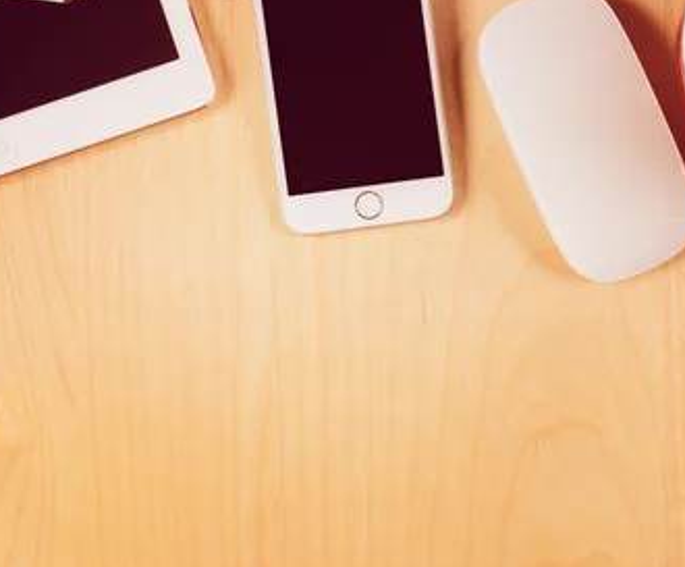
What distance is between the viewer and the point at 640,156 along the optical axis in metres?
0.53

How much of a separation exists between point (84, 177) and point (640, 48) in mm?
294

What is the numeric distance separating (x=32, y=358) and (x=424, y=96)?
24 cm

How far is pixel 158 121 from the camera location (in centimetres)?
56

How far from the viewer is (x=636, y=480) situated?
557mm

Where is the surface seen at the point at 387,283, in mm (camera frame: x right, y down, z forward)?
(23, 0, 563)

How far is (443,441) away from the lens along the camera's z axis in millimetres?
565

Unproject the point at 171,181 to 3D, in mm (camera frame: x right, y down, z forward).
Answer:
(-89, -53, 566)

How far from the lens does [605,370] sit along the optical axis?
0.56 metres

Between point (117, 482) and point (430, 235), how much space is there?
208 millimetres

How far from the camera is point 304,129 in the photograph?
544 millimetres

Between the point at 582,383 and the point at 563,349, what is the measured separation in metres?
0.02

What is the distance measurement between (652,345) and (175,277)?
0.81 feet

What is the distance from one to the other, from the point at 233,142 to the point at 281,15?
7 cm

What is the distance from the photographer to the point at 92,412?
57cm

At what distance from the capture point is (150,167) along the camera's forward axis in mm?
566

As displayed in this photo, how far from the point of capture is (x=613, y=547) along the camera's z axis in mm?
559

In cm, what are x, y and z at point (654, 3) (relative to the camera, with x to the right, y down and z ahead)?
(16, -14, 54)
